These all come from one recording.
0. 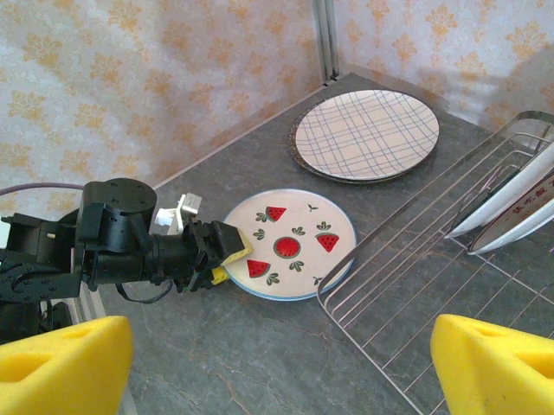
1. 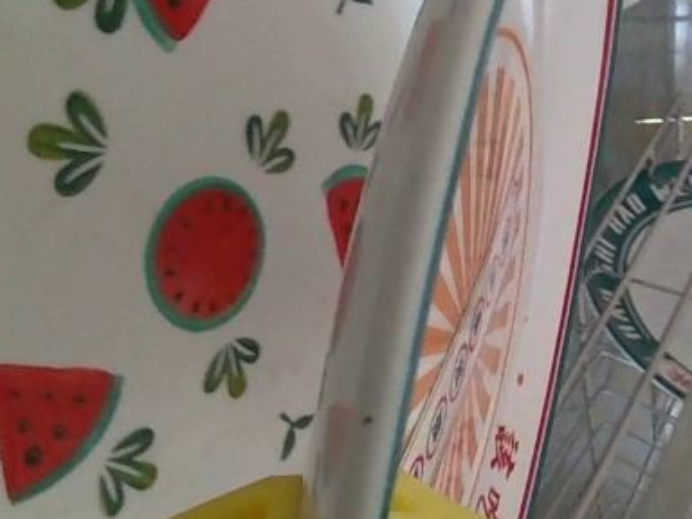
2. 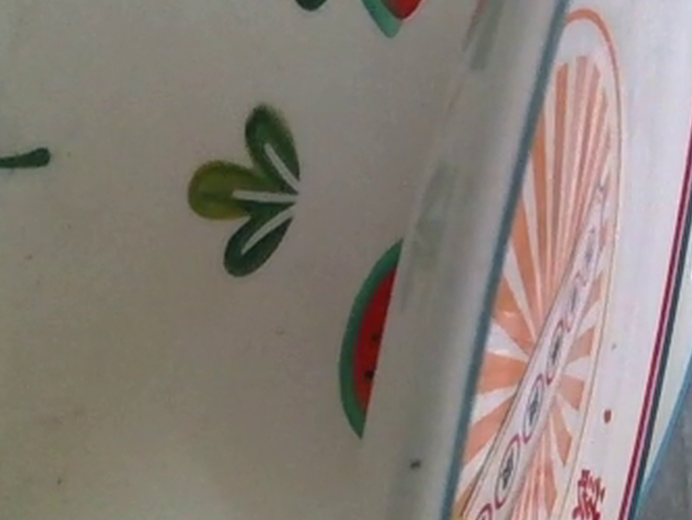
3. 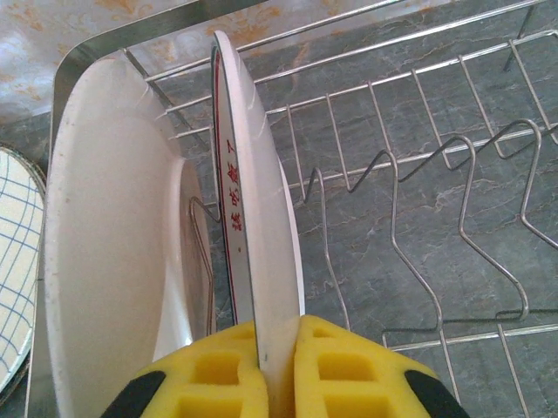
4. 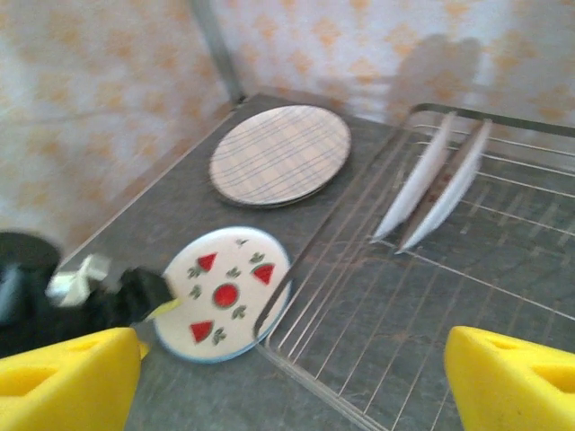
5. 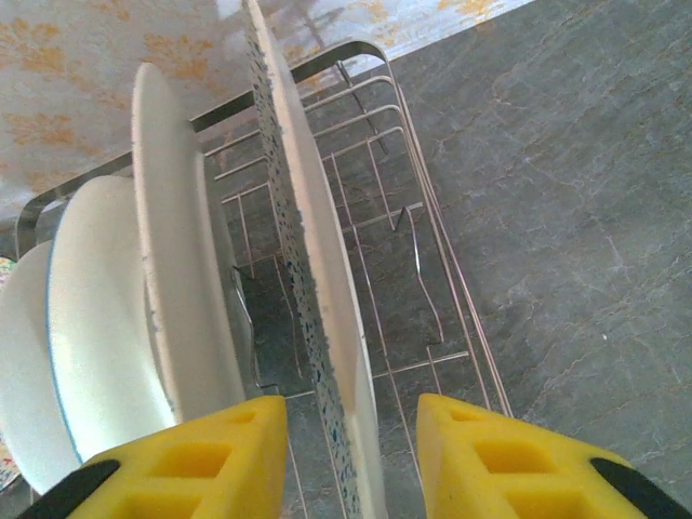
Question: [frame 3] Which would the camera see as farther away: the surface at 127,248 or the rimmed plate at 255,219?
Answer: surface at 127,248

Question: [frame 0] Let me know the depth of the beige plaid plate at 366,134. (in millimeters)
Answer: 622

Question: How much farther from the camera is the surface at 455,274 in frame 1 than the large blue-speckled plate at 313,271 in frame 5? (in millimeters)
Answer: 41

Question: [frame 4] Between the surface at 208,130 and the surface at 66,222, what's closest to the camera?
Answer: surface at 66,222

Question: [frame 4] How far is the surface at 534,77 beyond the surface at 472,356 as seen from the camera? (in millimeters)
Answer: 365

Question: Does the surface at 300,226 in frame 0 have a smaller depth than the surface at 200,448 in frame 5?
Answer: no

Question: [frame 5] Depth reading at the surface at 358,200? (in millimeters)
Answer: 348

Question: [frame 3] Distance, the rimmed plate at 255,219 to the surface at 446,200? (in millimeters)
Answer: 197

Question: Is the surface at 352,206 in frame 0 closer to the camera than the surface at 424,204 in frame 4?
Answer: no

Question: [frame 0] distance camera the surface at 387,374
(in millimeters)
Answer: 386

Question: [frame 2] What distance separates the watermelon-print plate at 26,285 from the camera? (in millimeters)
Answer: 96

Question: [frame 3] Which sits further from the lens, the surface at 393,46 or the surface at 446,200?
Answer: surface at 393,46

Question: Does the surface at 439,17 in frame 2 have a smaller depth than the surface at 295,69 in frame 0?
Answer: yes

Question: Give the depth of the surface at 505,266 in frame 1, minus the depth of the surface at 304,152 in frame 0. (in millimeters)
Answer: -458

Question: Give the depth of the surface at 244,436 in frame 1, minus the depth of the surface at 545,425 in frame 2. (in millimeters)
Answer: 47

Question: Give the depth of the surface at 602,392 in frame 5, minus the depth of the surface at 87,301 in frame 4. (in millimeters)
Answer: -109

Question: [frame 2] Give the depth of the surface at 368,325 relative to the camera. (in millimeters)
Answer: 144

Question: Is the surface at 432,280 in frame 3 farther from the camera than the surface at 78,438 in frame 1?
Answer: yes

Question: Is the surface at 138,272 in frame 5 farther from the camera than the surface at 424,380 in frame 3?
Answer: yes

